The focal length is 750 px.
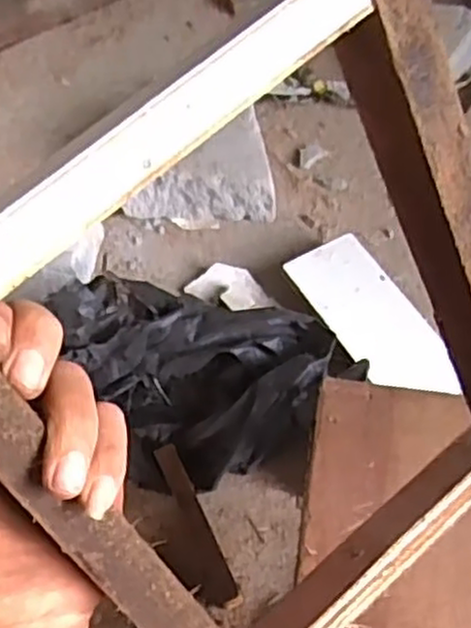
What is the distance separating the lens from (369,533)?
335 mm

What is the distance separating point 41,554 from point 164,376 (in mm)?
599

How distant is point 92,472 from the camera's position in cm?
23.7

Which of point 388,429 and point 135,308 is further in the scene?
point 135,308

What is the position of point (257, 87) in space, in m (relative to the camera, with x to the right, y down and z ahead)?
(0.007, -0.069, 0.248)

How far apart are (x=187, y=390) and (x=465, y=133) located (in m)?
0.62

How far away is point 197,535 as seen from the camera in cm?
74.9

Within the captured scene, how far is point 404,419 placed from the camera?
0.61 meters

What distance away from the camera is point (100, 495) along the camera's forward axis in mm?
235

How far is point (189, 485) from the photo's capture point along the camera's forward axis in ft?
2.55

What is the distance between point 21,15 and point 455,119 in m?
1.12

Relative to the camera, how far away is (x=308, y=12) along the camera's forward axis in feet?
0.83

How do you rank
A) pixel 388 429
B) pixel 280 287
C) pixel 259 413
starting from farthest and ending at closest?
pixel 280 287 → pixel 259 413 → pixel 388 429

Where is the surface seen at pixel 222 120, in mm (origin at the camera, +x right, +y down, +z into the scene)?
(-4, -58, 244)

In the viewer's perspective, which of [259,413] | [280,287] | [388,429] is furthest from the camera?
[280,287]

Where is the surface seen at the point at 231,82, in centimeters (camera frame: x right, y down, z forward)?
(-0.1, -6.9, 24.4)

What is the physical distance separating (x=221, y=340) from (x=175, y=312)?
60 millimetres

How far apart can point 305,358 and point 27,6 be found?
80.4cm

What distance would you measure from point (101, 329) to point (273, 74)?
2.011 feet

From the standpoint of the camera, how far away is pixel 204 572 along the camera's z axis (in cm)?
73.7

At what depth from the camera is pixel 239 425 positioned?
2.562ft

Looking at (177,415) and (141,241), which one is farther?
(141,241)
